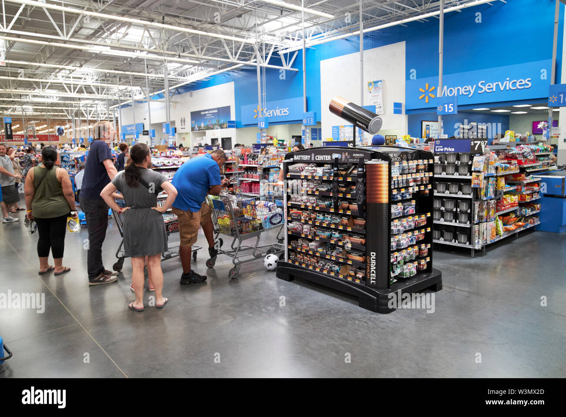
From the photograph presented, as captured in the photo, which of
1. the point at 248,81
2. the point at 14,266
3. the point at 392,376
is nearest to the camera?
the point at 392,376

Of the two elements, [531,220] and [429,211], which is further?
[531,220]

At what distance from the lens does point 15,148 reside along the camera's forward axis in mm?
25688

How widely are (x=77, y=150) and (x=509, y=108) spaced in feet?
53.1

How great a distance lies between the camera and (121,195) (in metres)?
4.34

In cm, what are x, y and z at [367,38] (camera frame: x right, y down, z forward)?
(323, -647, 1551)

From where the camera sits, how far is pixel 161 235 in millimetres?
4188

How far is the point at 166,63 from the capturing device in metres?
17.1

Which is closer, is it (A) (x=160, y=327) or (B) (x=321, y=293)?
(A) (x=160, y=327)

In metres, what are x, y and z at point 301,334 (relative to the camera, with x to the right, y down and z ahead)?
(0.16, 1.12, 3.63)

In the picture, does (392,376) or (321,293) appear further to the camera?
(321,293)

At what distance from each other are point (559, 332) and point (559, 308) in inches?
25.3

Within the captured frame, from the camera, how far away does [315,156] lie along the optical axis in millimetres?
4758

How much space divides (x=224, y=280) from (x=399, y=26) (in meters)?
12.7

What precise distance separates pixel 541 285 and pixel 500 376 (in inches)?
95.9

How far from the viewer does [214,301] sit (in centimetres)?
453

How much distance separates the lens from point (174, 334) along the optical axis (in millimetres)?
3693

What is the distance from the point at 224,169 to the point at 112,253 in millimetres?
5168

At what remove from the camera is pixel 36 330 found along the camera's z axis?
12.7 ft

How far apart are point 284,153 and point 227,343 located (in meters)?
7.39

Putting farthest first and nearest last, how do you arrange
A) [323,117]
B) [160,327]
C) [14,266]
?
1. [323,117]
2. [14,266]
3. [160,327]

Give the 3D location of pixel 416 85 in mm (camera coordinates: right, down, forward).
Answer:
(4562, -4204, 13945)

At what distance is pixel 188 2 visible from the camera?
46.3 ft
